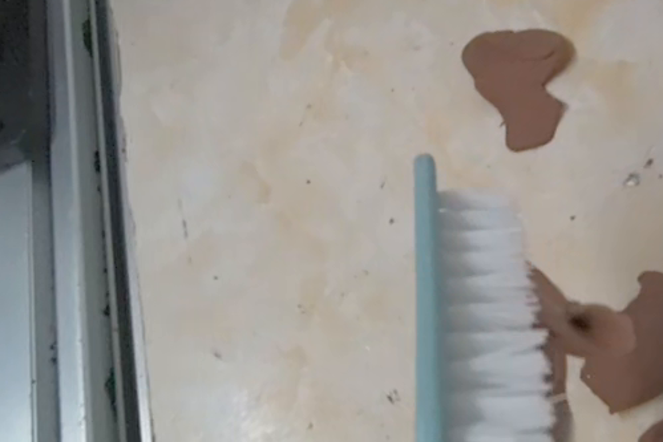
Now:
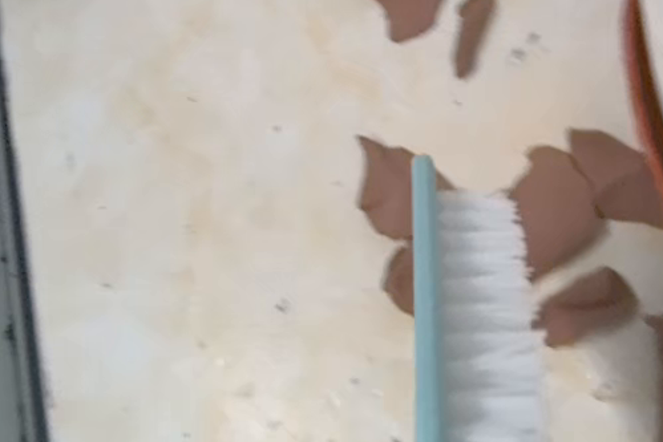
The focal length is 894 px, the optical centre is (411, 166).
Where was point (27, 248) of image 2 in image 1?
[138, 309]
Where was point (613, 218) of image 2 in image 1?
out of view
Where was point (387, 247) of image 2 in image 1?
hidden
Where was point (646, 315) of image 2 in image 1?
out of view
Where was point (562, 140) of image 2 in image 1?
out of view
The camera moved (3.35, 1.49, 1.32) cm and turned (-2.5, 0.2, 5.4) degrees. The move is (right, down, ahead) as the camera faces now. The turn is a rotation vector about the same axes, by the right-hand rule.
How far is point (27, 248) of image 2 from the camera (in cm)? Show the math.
Match in image 1: (138, 309)
Lens distortion: small, but non-square pixels can throw off triangulation
Depth ≈ 27.6 cm
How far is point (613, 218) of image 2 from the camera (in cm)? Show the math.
Match in image 1: out of view, so can't triangulate
Depth ≈ 21.8 cm
